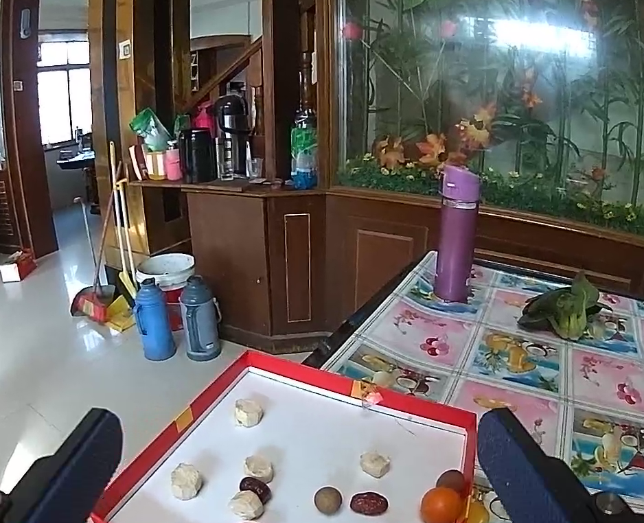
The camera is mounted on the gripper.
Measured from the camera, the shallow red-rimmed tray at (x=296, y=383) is 0.45 m away.
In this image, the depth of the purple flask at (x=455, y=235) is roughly 0.67 m.
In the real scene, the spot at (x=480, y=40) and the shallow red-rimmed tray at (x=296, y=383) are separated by 1.39 m, point to point.
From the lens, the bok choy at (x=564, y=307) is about 0.54 m away.
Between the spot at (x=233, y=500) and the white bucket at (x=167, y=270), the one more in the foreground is the spot at (x=233, y=500).
